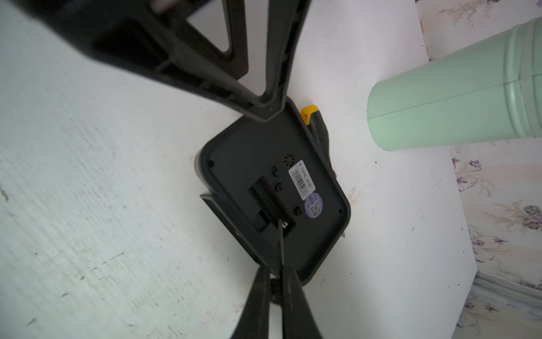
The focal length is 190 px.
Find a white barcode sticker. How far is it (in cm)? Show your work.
Location: (298, 172)
Edges: (294, 164), (309, 194)
Size in the image = √((309 − 294)² + (194 − 164)²) = 34 px
True size ≈ 3.1 cm
Distance from the camera = focal length × true size ÷ size in the image = 190 × 3.1 ÷ 34 = 17.3 cm
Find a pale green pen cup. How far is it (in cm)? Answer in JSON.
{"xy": [471, 97], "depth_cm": 19.0}
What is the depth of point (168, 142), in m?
0.16
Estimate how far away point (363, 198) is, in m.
0.28
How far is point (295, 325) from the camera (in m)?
0.06
